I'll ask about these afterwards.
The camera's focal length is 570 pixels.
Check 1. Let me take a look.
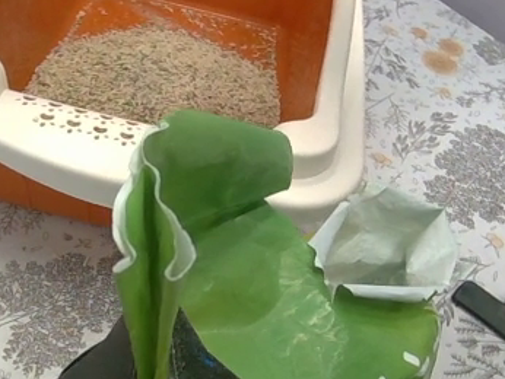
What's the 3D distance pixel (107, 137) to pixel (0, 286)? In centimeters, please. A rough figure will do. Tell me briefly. I get 13 cm.
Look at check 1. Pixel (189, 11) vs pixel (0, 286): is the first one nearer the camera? no
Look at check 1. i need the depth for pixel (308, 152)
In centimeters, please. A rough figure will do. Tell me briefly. I'd estimate 33 cm.
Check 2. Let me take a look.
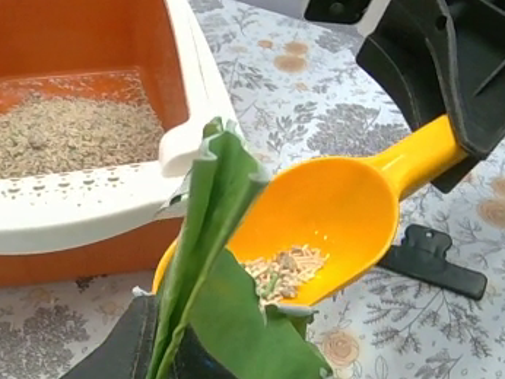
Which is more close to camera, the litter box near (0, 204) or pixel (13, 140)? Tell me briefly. That would be the litter box near (0, 204).
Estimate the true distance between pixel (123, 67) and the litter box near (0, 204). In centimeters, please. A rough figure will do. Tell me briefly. I get 36 cm.
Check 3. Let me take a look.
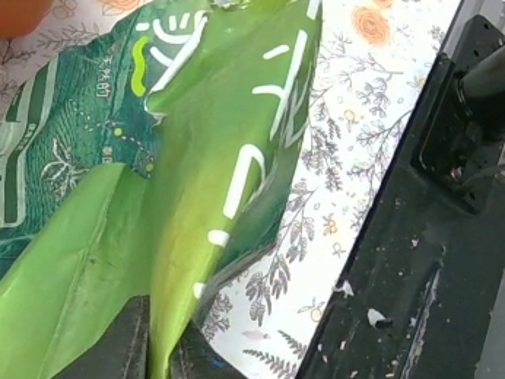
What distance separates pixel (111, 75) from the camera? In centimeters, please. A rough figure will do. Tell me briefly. It's about 22 cm away.
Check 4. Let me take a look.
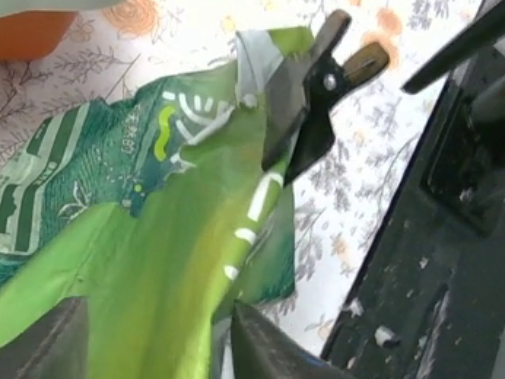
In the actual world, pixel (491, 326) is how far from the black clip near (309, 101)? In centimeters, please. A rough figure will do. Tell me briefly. They're about 30 cm apart.
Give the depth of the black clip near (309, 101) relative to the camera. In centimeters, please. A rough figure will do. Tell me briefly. It's about 22 cm away.
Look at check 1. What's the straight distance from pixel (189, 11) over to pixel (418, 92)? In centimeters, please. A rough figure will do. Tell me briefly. Approximately 25 cm.
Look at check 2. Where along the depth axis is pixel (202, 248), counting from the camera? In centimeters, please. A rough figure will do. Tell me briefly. Close to 10 cm.
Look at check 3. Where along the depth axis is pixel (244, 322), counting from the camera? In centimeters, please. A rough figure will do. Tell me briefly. Approximately 34 cm.
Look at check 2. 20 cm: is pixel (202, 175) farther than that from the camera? no
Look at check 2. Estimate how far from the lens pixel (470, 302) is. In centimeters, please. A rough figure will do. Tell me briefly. Roughly 46 cm from the viewpoint.
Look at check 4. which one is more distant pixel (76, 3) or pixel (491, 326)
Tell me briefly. The farther one is pixel (491, 326).
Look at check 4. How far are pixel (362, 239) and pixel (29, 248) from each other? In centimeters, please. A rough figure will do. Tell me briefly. Somewhere around 26 cm.
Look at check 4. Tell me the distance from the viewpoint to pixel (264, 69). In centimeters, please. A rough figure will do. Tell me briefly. About 25 cm.
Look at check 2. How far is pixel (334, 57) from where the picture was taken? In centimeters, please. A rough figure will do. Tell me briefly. Pixel (334, 57) sits about 74 cm away.
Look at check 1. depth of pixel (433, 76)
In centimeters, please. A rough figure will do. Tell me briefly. It's 66 cm away.
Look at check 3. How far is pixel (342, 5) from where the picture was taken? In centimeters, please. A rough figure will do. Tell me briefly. Depth: 49 cm.
